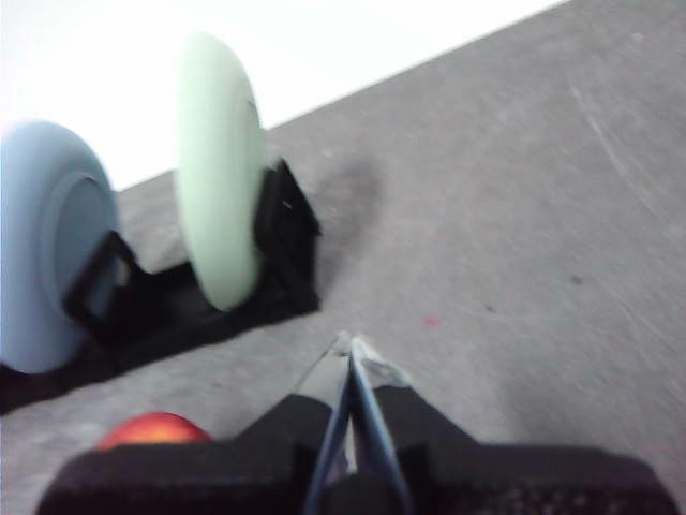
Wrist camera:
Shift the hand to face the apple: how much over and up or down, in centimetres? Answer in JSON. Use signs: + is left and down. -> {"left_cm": 9.7, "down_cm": 9.6}
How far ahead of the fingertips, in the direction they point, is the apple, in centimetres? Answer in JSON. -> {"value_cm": 8.2}
